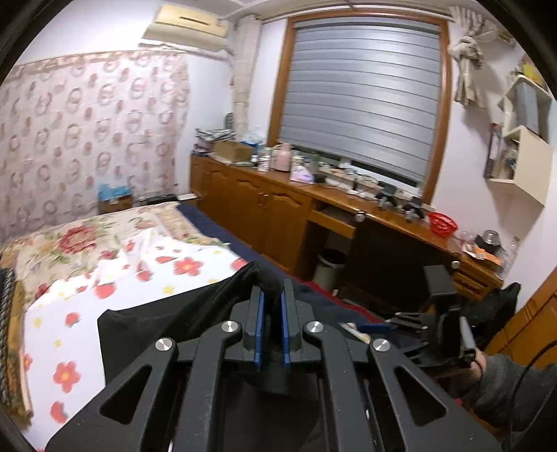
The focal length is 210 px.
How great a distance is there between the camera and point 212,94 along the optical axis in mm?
1870

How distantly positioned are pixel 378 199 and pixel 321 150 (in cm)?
65.0

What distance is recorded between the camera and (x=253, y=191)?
1.59 meters

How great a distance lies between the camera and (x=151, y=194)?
1858 millimetres

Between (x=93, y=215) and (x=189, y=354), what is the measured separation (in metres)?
2.13

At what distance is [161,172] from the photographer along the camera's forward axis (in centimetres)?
184.3

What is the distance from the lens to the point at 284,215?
4.779 feet

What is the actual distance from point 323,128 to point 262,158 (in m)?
0.57

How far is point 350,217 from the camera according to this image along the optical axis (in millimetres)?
1277

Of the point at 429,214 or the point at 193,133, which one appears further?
the point at 193,133

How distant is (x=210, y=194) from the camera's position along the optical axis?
1976 mm

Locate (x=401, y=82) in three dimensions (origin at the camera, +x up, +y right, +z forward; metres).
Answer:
(1.096, 0.923, 1.045)

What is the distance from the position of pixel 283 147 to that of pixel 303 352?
176.7 centimetres

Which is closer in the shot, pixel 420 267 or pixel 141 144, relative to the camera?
pixel 420 267

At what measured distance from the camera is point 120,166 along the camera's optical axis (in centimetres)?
151.6

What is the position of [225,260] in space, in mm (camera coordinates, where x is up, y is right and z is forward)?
(-57, -108, 475)

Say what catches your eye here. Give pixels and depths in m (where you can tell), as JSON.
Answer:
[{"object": "white floral sheet", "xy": [115, 289], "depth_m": 0.319}, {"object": "black garment", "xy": [167, 323]}, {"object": "wooden cabinet run", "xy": [272, 209], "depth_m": 1.515}]

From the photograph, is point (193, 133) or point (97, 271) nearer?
point (97, 271)
